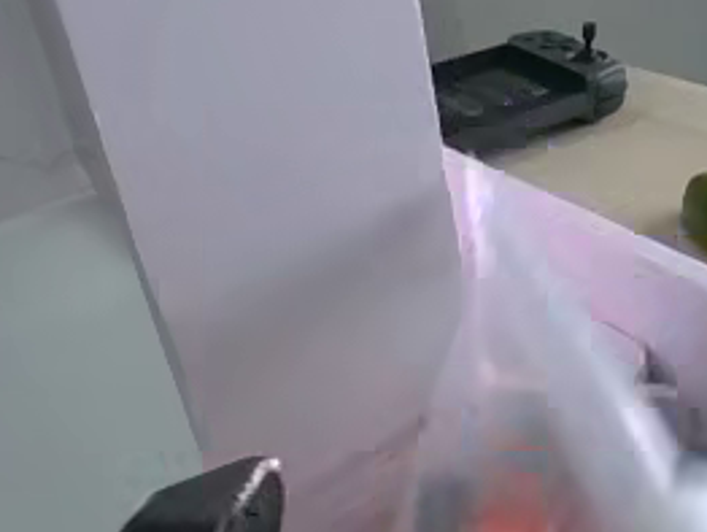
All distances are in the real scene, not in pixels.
Euclidean distance the point at x=376, y=330 to the point at x=52, y=174:
16 cm.
sensor-to-point at x=52, y=174 distance:
27 cm.
the point at x=400, y=31 depth estimate:
12 cm.
farther from viewpoint the point at x=209, y=63 vs the point at x=354, y=457:
The point at x=354, y=457.
foreground pick, the point at x=52, y=201 vs the point at x=268, y=106:
The point at x=268, y=106.
